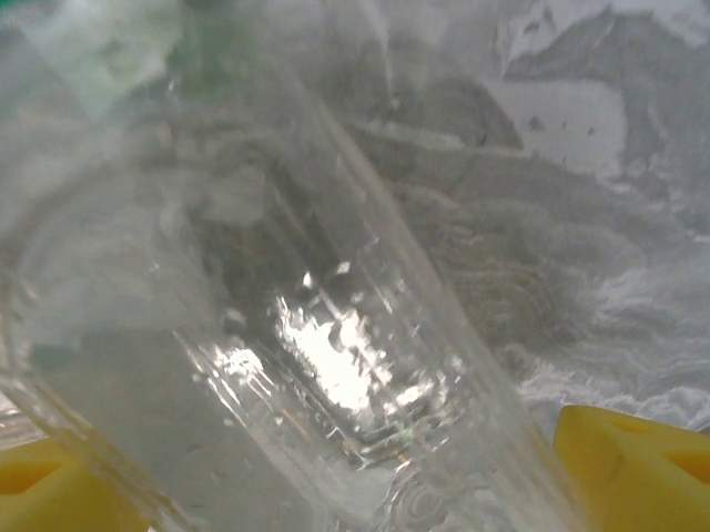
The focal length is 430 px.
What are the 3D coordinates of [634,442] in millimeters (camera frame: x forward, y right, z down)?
(72, 47, 30)

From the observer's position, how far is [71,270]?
0.107 meters

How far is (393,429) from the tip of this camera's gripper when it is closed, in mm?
30

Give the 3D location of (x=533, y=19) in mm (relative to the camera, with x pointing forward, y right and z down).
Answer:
(91, 38, -53)

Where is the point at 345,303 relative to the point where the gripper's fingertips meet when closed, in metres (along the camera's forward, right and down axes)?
(0.017, -0.004, -0.026)

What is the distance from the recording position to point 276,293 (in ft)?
0.358

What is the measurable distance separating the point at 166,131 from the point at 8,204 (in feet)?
0.140

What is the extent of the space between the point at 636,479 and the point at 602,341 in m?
0.053

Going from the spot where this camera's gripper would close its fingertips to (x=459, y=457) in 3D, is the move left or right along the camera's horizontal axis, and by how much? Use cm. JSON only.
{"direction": "right", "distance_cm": 2.8}

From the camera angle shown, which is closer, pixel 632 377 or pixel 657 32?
pixel 657 32

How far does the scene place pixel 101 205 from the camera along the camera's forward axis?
10.3 centimetres

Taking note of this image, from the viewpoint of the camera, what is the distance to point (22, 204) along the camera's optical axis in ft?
0.334

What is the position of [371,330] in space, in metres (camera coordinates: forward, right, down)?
(0.112, 0.004, 0.017)

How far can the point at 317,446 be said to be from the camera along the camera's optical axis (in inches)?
4.78

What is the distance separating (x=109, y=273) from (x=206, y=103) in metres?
0.048

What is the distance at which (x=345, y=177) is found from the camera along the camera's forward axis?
101 mm

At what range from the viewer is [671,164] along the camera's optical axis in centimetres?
10.1

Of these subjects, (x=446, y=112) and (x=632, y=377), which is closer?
(x=446, y=112)

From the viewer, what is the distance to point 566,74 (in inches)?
3.73

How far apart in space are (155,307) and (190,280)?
0.012m

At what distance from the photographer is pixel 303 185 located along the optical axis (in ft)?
0.334

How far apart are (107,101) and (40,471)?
7.5 cm

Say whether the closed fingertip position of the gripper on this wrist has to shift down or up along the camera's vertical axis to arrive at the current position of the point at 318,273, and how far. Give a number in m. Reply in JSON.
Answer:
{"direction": "up", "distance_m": 0.034}

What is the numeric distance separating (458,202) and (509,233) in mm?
15
